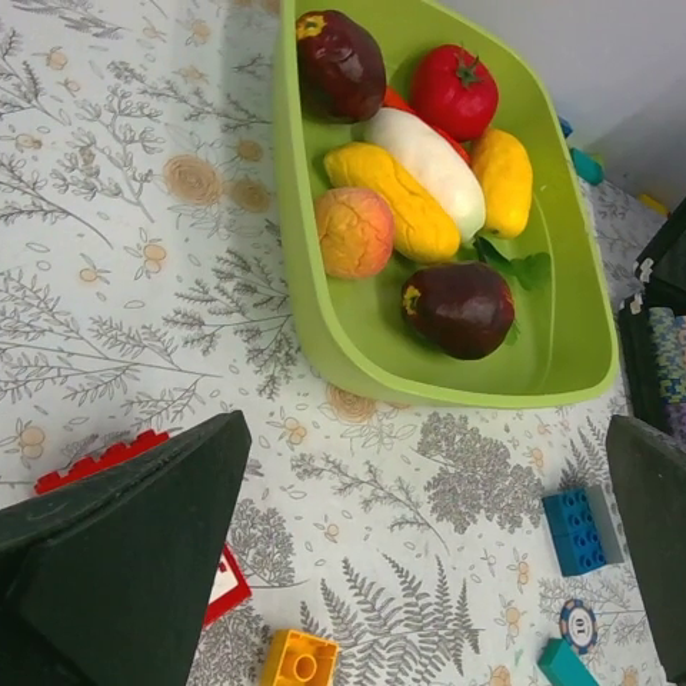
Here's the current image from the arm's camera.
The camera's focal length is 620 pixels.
Relative to the blue block at (579, 546), is steering to the left a move toward or away from it?
[1] away from
[2] toward
=> [1] away from
Does the green tray at (549, 370) appear somewhere other than left of the photo's centre?
[1] yes
[2] no
=> [1] yes
